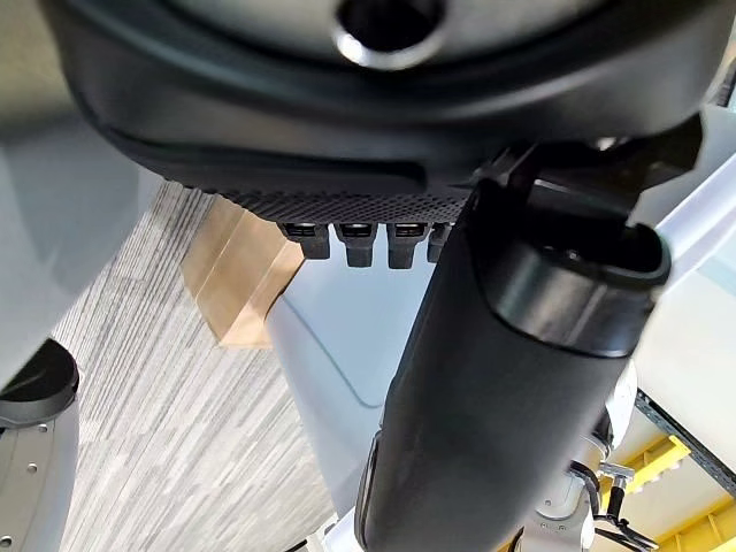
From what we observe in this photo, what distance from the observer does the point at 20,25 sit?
6.2cm

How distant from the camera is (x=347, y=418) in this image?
39.0cm

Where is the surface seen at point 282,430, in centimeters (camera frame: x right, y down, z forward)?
(-36.1, 49.7, 124.7)

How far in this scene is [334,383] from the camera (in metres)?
0.418

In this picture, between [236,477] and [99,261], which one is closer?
[99,261]

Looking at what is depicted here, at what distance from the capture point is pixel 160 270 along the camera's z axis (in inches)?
23.66

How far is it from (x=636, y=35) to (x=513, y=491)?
0.081 metres

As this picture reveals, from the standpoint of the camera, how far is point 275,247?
1.562 ft

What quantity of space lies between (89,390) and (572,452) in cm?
89.1

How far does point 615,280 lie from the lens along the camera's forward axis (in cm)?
5.0

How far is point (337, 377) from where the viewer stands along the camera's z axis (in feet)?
1.365

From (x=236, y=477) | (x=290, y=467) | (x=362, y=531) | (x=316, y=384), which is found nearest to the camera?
(x=362, y=531)

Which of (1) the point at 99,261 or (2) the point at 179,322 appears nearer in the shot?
(1) the point at 99,261

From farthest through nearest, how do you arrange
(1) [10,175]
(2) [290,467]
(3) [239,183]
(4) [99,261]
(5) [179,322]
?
(2) [290,467] > (5) [179,322] > (4) [99,261] > (1) [10,175] > (3) [239,183]

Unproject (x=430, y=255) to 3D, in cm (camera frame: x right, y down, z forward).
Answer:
(2.1, -1.5, 15.0)

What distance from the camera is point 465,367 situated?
6.4 cm

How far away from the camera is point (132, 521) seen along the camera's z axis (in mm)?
1085

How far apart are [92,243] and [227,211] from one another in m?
0.459

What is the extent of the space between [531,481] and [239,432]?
3.926 ft

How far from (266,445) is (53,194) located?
133.6cm

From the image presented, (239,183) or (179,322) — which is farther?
(179,322)

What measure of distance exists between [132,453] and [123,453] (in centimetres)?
2.3

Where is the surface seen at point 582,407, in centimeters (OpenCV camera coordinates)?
(3.6, 2.1, 6.2)
